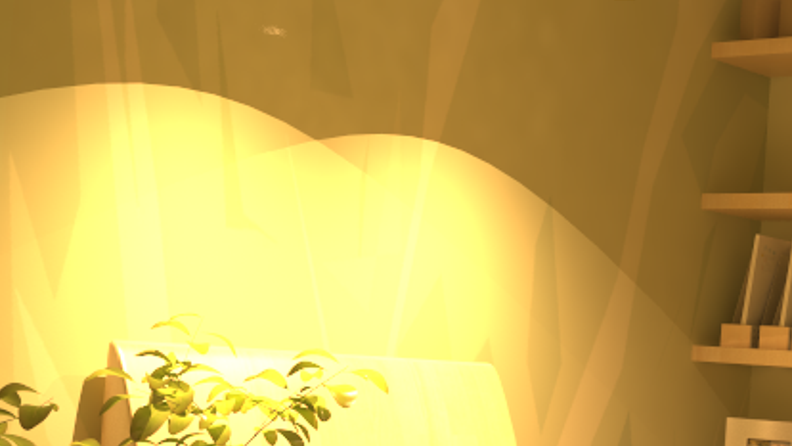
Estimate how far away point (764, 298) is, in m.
4.466
